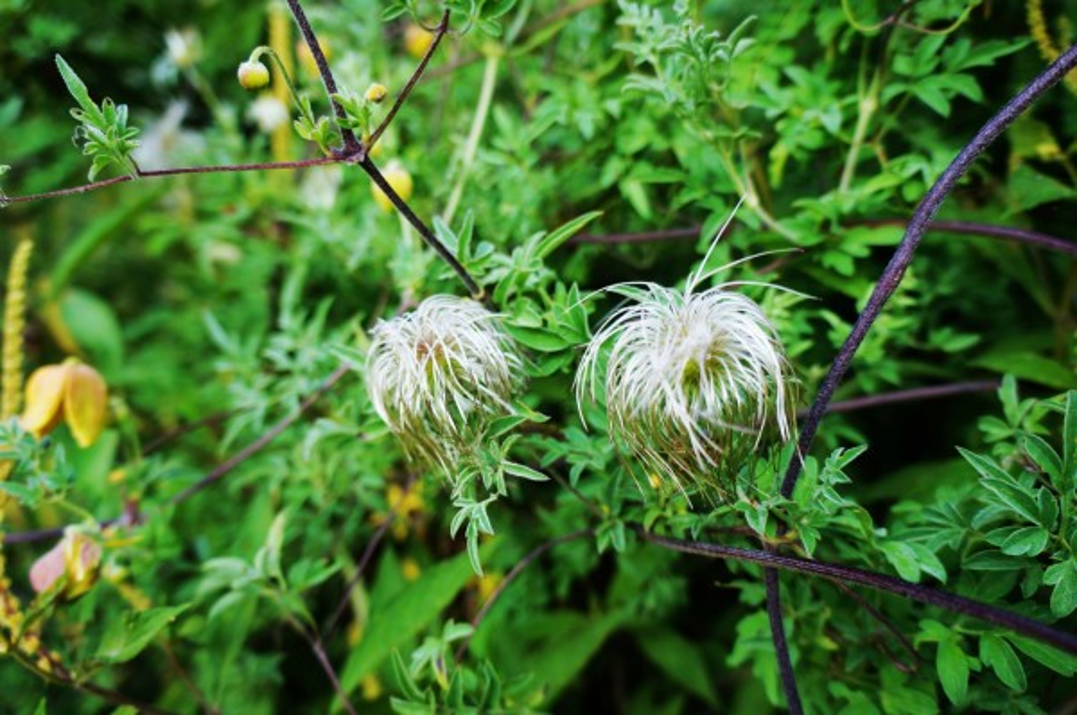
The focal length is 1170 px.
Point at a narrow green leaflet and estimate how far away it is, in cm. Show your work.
Position in the image: (135, 633)
Opposite edges: (96, 656), (189, 604)
Span in pixels = √((189 - 96)² + (656 - 604)²) = 107 px
Actual span ≈ 3.0 cm
Depth = focal length · actual span / span in pixels = 1170 · 3.0 / 107 = 32.8 cm
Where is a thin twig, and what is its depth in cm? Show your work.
Position in the image: (212, 473)
Opposite edges: (4, 541), (349, 369)
Span in pixels = √((349 - 4)² + (541 - 369)²) = 385 px
Actual span ≈ 12.1 cm
Depth = focal length · actual span / span in pixels = 1170 · 12.1 / 385 = 36.8 cm
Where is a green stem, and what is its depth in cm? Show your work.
Position in the image: (474, 133)
Opposite edges: (447, 223), (498, 52)
Span in pixels = √((498 - 447)² + (223 - 52)²) = 178 px
Actual span ≈ 5.6 cm
Depth = focal length · actual span / span in pixels = 1170 · 5.6 / 178 = 36.8 cm
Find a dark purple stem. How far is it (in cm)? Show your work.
Position in the image: (905, 396)
Opposite edges: (797, 414), (997, 383)
Span in pixels = √((997 - 797)² + (414 - 383)²) = 202 px
Actual span ≈ 5.7 cm
Depth = focal length · actual span / span in pixels = 1170 · 5.7 / 202 = 33.0 cm
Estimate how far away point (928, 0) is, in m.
0.33
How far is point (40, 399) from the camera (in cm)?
37.2
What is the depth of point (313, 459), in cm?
38.7
